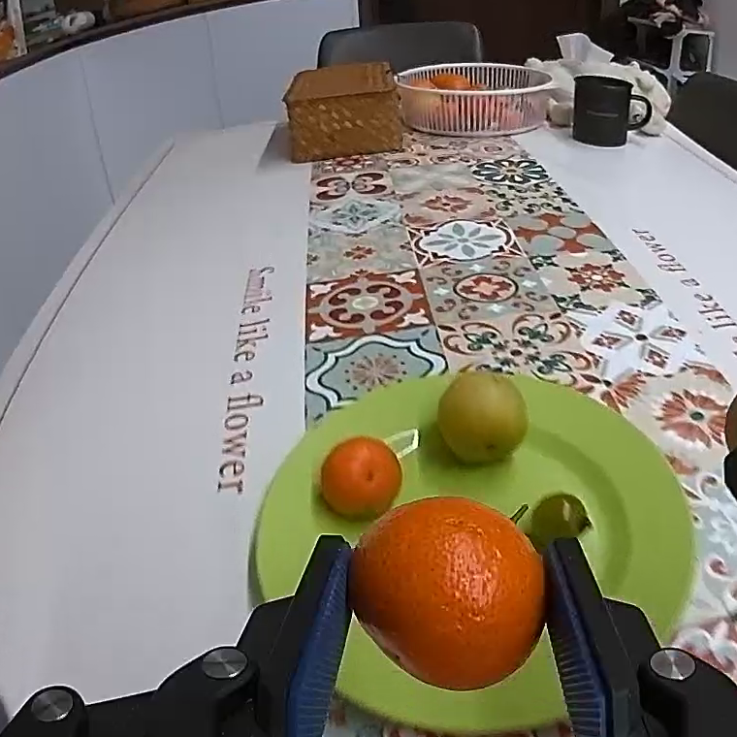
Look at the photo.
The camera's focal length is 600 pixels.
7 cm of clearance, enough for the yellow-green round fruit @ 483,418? yep
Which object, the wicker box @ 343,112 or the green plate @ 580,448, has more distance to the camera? Out of the wicker box @ 343,112 and the green plate @ 580,448, the one further from the camera is the wicker box.
